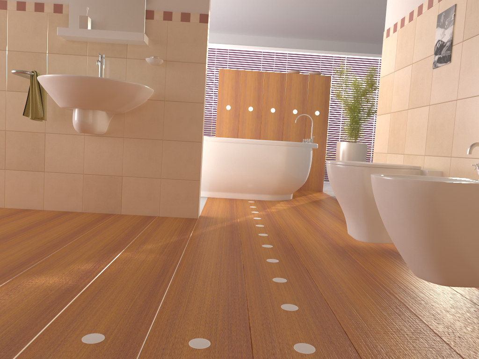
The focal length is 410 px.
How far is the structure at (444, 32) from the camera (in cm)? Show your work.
Opposite edges: (446, 9), (441, 65)
Physical span: about 28.5 cm
Apparent span = sqrt((446 - 441)^2 + (65 - 9)^2) = 56 px
Distance from the camera = focal length * physical span / apparent span = 410 * 28.5 / 56 = 208.7 cm
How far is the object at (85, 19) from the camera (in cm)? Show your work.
Opposite edges: (87, 7), (87, 29)
Physical span: about 14.3 cm
Apparent span = 29 - 7 = 22 px
Distance from the camera = focal length * physical span / apparent span = 410 * 14.3 / 22 = 266.5 cm
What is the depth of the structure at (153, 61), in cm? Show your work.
Opposite edges: (145, 59), (163, 61)
Physical span: about 12.0 cm
Apparent span = sqrt((163 - 145)^2 + (61 - 59)^2) = 18 px
Distance from the camera = focal length * physical span / apparent span = 410 * 12.0 / 18 = 273.3 cm
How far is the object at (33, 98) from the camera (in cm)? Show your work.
Opposite edges: (38, 73), (29, 118)
Physical span: about 29.4 cm
Apparent span = sqrt((38 - 29)^2 + (118 - 73)^2) = 46 px
Distance from the camera = focal length * physical span / apparent span = 410 * 29.4 / 46 = 262.0 cm
